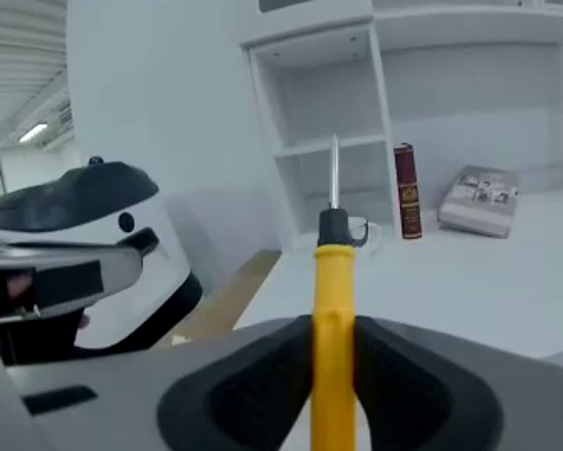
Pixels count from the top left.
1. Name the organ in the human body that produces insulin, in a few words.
The pancreas
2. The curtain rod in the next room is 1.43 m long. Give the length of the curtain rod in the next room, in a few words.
1.43 m
3. Can you estimate how far the spot at pixel (252, 0) is from the handle seen at (331, 340) (inches)? Roughly is fine.
26
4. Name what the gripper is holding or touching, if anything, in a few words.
A yellow-handled screwdriver-like tool
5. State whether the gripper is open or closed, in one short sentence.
The gripper is closed around an object.
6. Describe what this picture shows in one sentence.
A gripper holds a yellow tool with a metal shaft in front of a white desk with shelves and two books, with a white and black device at the left.
